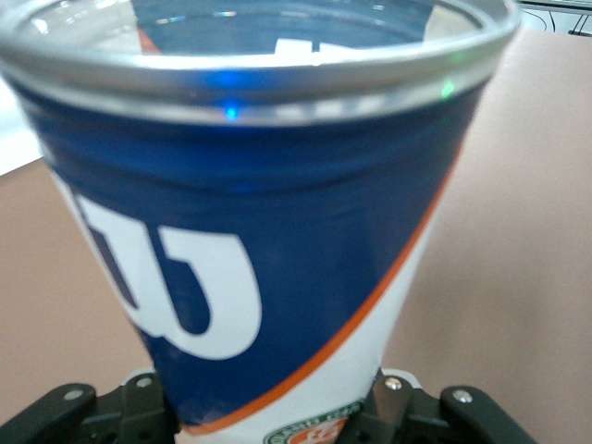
quick check: pixel (293, 226) or pixel (548, 380) closer to cam? pixel (293, 226)
What's the camera depth reading for pixel (451, 221)? Report lengths in inches. Round it. Digits only. 14
Does pixel (269, 34) or pixel (140, 301) sit farther from the camera? pixel (269, 34)
how far apart the can at (268, 240) and pixel (548, 380)
Report lengths in inches. Round it. Digits only. 10
